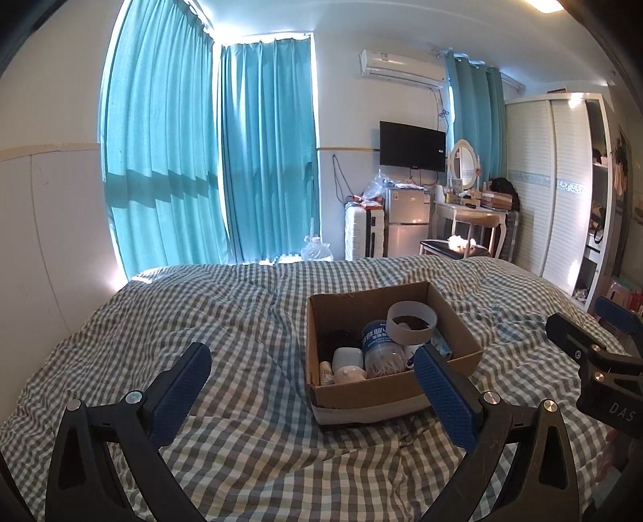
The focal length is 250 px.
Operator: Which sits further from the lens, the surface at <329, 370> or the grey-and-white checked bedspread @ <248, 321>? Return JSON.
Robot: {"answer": "grey-and-white checked bedspread @ <248, 321>"}
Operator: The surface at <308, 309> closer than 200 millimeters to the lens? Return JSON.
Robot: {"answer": false}
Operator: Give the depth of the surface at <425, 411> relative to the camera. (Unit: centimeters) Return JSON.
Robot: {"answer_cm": 28.4}
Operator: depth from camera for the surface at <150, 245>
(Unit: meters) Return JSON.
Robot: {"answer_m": 1.048}
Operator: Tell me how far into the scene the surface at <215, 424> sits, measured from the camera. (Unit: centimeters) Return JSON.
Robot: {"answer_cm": 21.6}
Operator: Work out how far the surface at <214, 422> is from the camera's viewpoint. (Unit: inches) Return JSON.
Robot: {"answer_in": 8.6}
